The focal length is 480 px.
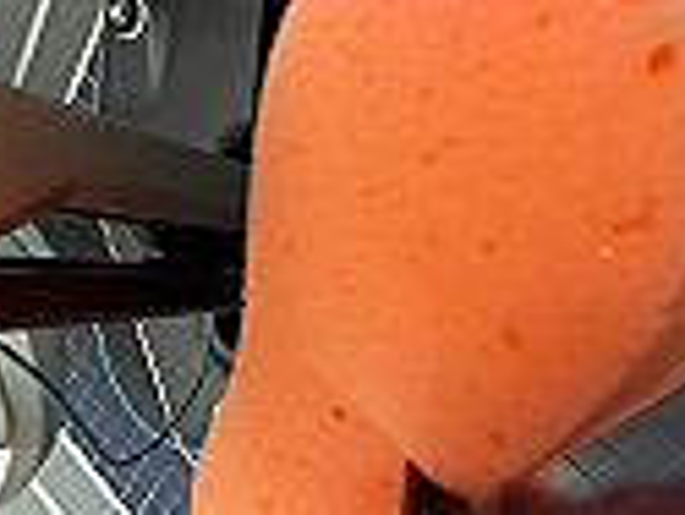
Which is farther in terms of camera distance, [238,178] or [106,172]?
[238,178]

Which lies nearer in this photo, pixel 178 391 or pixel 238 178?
pixel 238 178

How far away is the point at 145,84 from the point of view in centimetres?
55.3

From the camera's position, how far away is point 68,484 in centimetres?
105.0

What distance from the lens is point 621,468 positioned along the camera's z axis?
0.61 metres

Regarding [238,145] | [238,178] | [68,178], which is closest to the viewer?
[68,178]

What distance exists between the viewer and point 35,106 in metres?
0.15

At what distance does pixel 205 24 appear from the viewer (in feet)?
1.70

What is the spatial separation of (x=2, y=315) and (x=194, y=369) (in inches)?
14.28

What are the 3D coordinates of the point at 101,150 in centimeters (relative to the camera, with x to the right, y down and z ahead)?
(-8.2, -3.6, 16.7)

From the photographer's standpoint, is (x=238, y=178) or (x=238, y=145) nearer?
(x=238, y=178)

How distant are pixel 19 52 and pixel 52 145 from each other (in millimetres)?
1058

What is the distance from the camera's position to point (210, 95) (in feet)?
1.67

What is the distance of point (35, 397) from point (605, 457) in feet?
2.27

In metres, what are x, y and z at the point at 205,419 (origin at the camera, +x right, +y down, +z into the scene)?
(-0.139, 0.165, 0.494)

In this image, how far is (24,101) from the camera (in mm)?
145

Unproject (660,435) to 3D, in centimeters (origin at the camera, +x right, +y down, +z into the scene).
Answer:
(40.5, 22.7, 58.5)

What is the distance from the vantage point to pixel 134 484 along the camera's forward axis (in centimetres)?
103.5

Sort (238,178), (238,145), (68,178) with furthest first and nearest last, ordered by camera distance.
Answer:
1. (238,145)
2. (238,178)
3. (68,178)

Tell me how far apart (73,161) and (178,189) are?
4.3 cm

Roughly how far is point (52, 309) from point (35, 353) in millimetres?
429

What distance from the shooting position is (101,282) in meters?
0.19

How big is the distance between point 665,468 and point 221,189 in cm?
66.5
